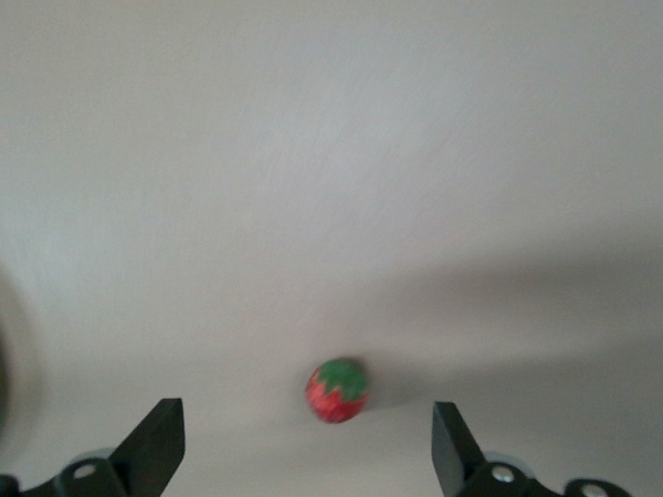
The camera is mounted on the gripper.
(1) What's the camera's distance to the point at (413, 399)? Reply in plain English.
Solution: The z-distance from the camera to the point at (413, 399) is 0.23 meters.
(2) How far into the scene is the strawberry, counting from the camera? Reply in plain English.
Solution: The z-distance from the camera to the strawberry is 0.22 meters.
